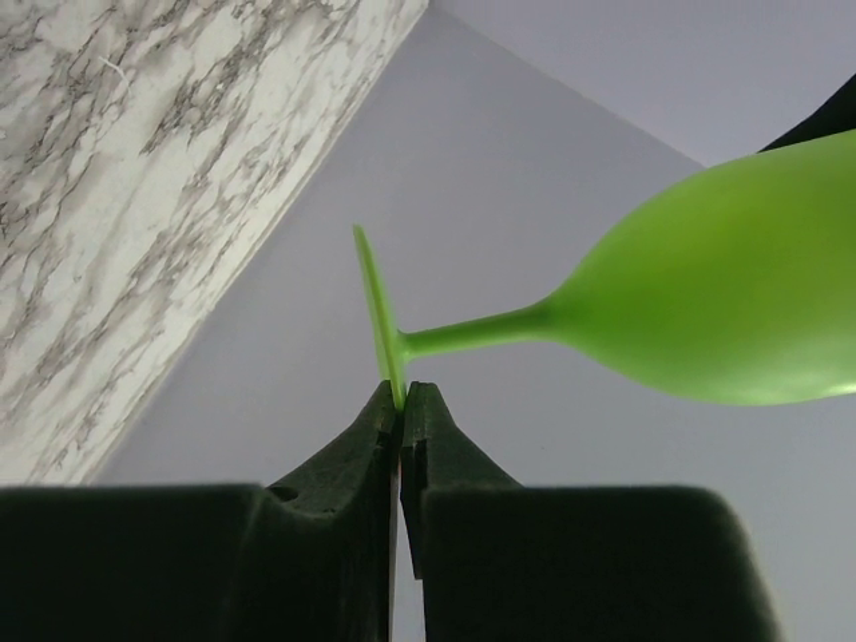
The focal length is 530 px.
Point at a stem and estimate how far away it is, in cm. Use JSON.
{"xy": [527, 324], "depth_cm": 15.8}
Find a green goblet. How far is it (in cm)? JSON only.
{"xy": [714, 297], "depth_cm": 14.0}
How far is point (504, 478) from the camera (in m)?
0.079
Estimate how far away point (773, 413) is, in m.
0.828
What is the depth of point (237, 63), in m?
0.423
